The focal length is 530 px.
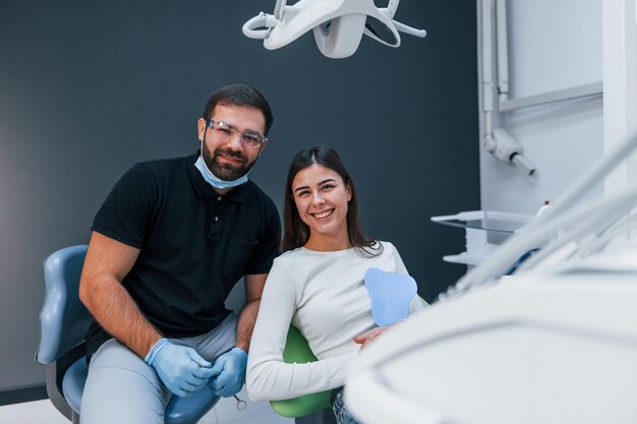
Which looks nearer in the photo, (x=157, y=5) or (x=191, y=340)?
(x=191, y=340)

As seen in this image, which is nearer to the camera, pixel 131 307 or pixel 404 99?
pixel 131 307

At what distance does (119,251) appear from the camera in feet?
5.27

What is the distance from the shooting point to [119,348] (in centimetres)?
156

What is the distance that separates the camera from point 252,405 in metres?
2.46

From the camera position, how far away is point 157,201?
5.48ft

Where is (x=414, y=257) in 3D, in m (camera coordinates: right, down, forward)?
(0.57, 0.27, 3.16)

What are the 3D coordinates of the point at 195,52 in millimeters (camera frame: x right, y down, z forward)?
(-617, -804, 2668)

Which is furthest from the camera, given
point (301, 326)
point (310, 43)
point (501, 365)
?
point (310, 43)

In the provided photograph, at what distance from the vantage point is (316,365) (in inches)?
53.2

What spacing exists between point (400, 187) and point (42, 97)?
6.26 feet

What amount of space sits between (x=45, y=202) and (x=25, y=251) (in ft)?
0.78

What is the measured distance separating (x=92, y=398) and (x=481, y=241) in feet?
6.95

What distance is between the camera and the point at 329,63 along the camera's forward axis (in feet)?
9.67

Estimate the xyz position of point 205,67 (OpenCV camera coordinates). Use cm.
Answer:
(-57, -73, 268)

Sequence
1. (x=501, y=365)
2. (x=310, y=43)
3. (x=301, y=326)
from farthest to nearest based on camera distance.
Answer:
(x=310, y=43) > (x=301, y=326) > (x=501, y=365)

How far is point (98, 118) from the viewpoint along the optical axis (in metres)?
2.52

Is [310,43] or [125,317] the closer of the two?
[125,317]

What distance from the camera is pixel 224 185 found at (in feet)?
5.66

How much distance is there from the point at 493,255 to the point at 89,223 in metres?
2.50

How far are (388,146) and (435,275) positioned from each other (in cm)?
83

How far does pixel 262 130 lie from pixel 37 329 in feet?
5.10

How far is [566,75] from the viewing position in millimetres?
2758
